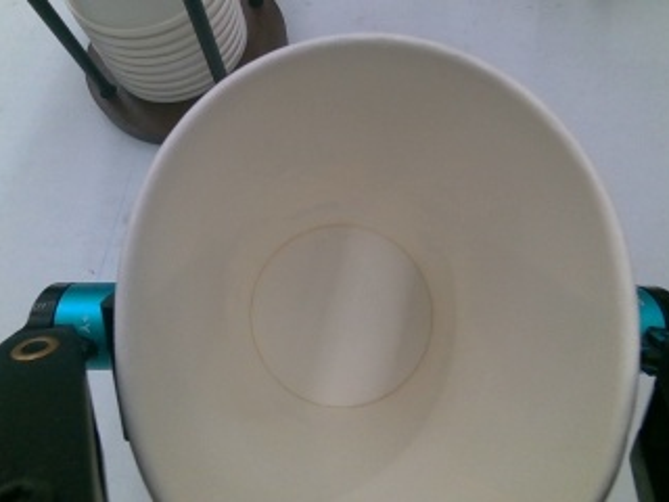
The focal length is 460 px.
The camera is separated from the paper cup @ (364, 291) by 122 millimeters.
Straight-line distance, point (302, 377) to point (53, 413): 69 millimeters.
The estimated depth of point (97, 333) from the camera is 78 millimeters.
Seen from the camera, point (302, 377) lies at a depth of 116 millimeters.
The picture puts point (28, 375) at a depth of 60 millimeters.
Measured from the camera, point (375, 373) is 116 millimeters away.
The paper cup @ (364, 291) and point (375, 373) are 21 millimeters apart.
